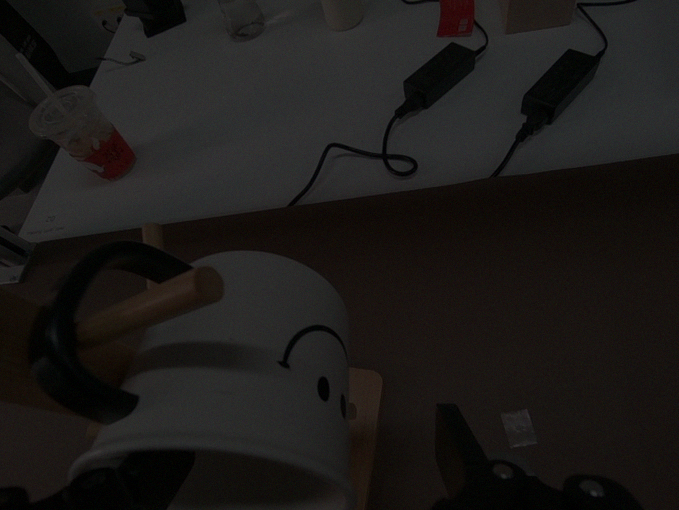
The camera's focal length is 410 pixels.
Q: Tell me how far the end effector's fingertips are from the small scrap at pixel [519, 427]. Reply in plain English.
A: From the end effector fingertips to the small scrap at pixel [519, 427] it is 27.6 centimeters.
